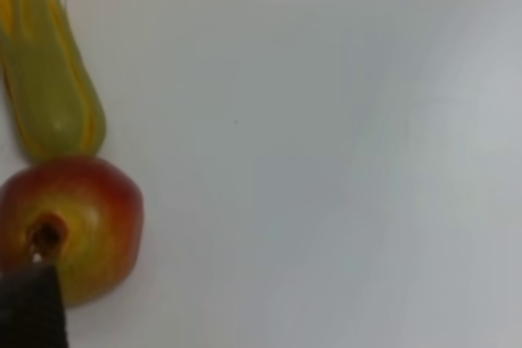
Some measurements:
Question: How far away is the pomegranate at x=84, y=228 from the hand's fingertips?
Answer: 0.250 metres

